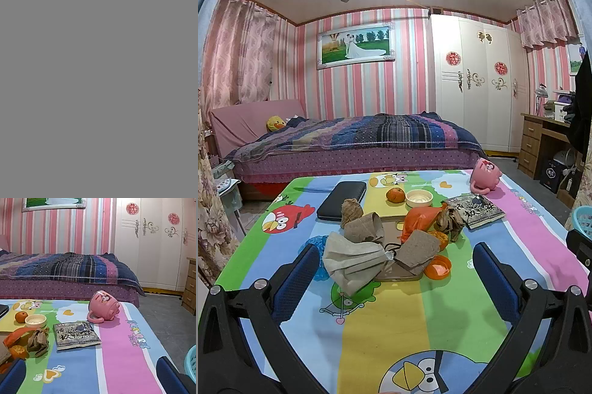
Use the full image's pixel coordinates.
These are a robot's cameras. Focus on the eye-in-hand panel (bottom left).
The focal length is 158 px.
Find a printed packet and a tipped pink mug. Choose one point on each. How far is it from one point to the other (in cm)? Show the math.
Printed packet: at (77, 334), depth ≈ 36.4 cm
Tipped pink mug: at (105, 307), depth ≈ 44.5 cm
Gap in the image plane ≈ 9.8 cm
Depth gap = 44.5 - 36.4 = 8.1 cm
Straight-line distance = √(gap in the image plane² + depth gap²) = √(9.8² + 8.1²) = 12.7 cm
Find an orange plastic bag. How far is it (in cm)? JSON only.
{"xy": [19, 334], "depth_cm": 30.4}
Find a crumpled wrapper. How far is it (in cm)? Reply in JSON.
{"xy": [38, 340], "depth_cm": 29.8}
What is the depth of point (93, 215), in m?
2.689
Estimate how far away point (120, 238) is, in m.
2.302
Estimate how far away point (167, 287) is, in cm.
257.1
